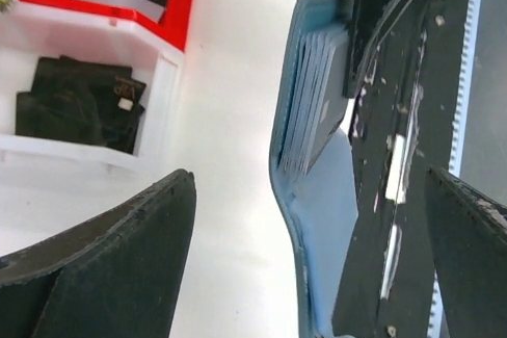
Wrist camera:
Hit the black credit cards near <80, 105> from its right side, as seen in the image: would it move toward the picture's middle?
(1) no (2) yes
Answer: (1)
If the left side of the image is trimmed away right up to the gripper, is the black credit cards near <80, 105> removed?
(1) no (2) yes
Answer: (2)
